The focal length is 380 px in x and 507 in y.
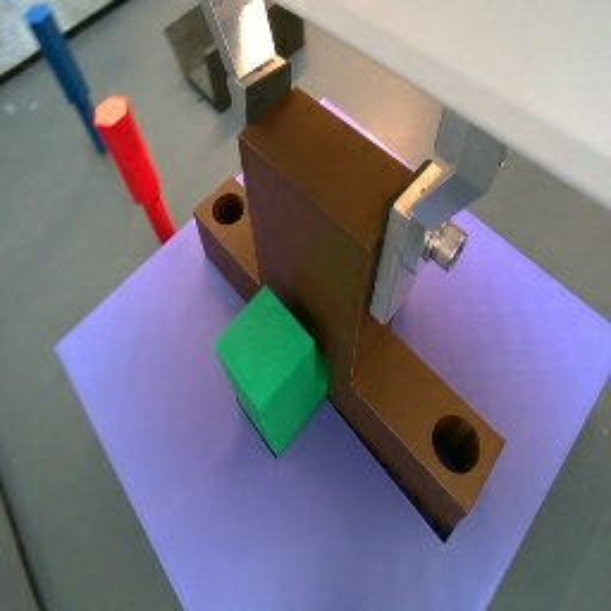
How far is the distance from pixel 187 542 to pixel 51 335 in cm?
19.5

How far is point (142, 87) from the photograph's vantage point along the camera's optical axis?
408 mm

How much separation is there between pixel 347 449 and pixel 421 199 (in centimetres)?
11.1

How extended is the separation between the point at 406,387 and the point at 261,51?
0.425 ft

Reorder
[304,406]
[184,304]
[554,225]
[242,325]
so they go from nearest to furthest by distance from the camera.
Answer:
[242,325]
[304,406]
[184,304]
[554,225]

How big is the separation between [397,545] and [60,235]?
33.2 centimetres

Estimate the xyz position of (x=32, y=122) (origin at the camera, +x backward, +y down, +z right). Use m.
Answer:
(-0.399, -0.150, -0.287)

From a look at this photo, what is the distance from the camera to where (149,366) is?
21.4 centimetres

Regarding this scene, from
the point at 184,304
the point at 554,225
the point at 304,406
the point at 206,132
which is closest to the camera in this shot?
the point at 304,406

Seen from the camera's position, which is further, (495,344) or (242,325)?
(495,344)

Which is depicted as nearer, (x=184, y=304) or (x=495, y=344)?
(x=495, y=344)

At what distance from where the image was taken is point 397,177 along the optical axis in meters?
0.133

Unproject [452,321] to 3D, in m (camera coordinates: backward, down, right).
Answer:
(-0.210, 0.005, 0.087)

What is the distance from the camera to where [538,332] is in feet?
0.665

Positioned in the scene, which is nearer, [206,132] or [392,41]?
[392,41]

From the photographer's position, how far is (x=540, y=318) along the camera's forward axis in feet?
0.674

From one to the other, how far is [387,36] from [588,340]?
0.644ft

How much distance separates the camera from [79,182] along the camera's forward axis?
35.6cm

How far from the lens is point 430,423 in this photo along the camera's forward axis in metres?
0.174

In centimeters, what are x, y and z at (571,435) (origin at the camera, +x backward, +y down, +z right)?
(-18.1, 4.7, 13.4)

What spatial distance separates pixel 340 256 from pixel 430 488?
97mm

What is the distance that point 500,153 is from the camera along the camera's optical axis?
90 mm

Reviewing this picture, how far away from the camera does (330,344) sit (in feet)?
0.580
